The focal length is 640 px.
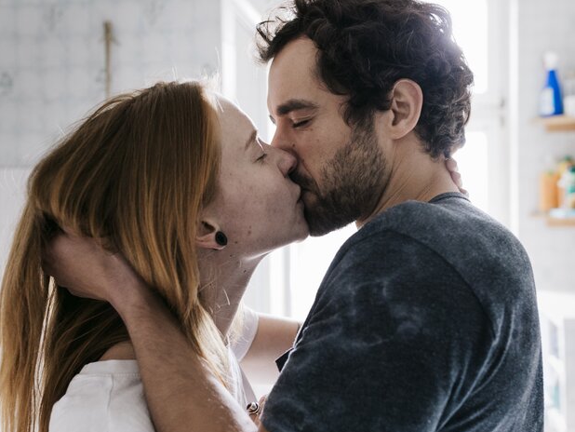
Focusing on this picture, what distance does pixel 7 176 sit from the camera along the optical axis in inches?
92.7

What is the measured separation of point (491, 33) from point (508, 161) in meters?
0.68

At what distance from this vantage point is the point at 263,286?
9.44 ft

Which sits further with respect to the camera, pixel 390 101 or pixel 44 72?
pixel 44 72

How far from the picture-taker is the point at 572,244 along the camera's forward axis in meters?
3.09

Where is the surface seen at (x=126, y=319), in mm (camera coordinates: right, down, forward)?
(-222, 143, 881)

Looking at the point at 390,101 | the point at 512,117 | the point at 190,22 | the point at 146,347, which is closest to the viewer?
the point at 146,347

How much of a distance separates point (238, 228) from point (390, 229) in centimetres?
35

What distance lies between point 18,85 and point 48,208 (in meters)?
1.67

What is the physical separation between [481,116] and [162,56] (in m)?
1.87

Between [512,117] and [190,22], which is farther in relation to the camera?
[512,117]

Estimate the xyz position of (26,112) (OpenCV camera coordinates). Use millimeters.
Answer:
(-947, -376, 2349)

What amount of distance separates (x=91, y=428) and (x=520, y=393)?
53 cm

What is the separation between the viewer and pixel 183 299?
92 centimetres

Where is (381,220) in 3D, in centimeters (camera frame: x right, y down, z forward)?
(11, 1, 77)

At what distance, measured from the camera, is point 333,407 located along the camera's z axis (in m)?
0.68

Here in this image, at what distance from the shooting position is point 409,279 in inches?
27.9

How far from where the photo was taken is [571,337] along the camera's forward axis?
2.32m

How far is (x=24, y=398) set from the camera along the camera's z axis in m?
0.95

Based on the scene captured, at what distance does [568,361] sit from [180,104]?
1.97 m

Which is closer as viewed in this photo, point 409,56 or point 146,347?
point 146,347

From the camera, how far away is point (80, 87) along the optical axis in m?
2.31

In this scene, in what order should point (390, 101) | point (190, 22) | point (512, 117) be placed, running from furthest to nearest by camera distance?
point (512, 117) → point (190, 22) → point (390, 101)
